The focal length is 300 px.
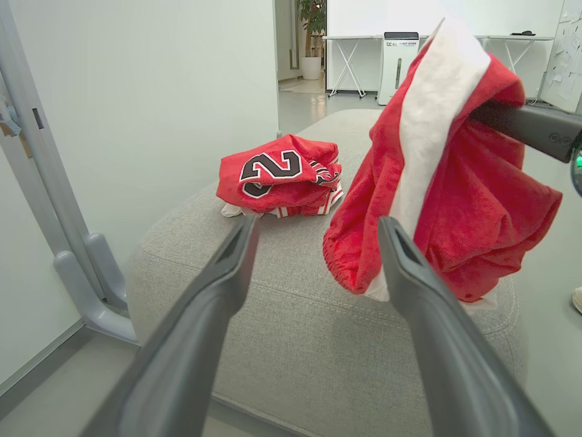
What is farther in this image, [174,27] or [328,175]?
[174,27]

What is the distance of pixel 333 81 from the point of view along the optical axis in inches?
143.03

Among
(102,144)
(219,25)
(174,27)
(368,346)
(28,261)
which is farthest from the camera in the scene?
(219,25)

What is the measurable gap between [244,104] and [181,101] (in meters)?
0.312

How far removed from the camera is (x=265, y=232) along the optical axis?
39.7cm

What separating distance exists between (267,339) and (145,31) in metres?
0.684

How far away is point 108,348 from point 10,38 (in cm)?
58.3

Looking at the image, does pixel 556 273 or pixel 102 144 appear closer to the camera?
pixel 102 144

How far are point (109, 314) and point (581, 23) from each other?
3.179 metres

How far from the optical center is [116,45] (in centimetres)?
58.8

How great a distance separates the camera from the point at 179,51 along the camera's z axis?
0.737 meters

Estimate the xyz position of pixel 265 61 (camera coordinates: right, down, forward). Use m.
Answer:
(-0.094, -0.599, 1.119)

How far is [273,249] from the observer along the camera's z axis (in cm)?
37.5

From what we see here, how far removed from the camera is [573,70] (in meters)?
1.903

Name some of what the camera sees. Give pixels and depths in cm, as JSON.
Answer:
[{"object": "seat", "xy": [296, 315], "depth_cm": 32.8}]

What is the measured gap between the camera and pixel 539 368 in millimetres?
544

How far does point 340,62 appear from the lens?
136.79 inches

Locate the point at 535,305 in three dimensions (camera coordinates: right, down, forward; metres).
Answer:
(0.600, 0.215, 0.683)
